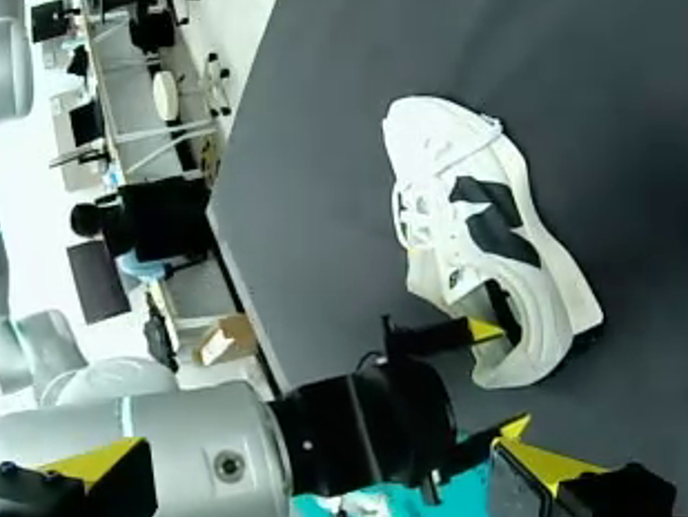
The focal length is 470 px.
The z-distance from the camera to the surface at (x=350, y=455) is 24.9 cm.
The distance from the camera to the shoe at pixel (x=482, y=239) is 36.4 cm.
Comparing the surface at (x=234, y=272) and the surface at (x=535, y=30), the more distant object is the surface at (x=234, y=272).
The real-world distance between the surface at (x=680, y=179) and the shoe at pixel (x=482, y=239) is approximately 16.7 cm.
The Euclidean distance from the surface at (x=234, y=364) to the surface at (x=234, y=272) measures 241.4 cm.
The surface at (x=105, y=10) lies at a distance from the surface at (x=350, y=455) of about 344.7 cm.
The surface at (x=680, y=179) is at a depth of 27.3 cm.
